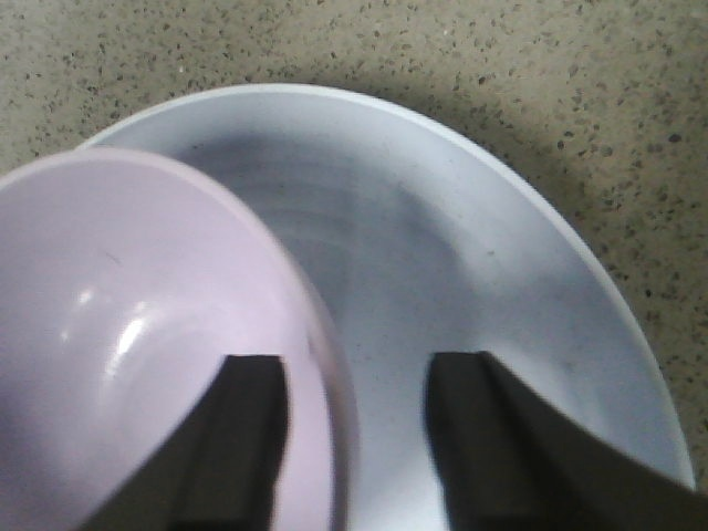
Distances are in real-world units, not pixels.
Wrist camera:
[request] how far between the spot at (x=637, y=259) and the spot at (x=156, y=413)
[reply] roughly 0.140 m
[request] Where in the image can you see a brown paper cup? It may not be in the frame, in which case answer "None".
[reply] None
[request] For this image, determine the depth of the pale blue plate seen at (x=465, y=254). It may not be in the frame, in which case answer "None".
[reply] About 0.150 m.
